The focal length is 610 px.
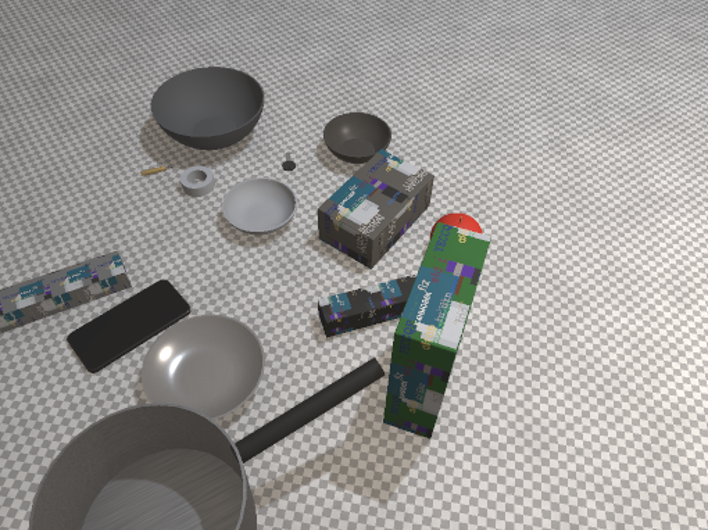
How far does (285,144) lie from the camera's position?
1.054 m

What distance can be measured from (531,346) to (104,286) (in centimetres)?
58.7

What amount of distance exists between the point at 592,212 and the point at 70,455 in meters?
0.802

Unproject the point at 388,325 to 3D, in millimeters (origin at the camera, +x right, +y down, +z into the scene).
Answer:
(47, 83, 828)

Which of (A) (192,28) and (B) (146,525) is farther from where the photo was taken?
(A) (192,28)

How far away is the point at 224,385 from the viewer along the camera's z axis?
0.764 m

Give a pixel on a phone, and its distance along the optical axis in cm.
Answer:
(128, 325), 81.2 cm

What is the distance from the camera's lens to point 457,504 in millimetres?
680

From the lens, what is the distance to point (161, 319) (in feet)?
2.686

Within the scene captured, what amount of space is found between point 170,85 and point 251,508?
0.741 m

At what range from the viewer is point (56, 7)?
131.8cm

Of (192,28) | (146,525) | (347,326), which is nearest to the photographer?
(146,525)

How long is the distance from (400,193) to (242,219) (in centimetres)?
24.8

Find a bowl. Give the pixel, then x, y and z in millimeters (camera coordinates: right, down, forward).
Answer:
[260,206], at (-147, -93, 958)

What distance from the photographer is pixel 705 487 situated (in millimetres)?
695

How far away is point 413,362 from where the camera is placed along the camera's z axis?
1.984ft

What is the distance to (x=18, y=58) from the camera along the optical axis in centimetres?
120.0

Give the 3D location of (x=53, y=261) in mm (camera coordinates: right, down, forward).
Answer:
(-440, -5, 889)
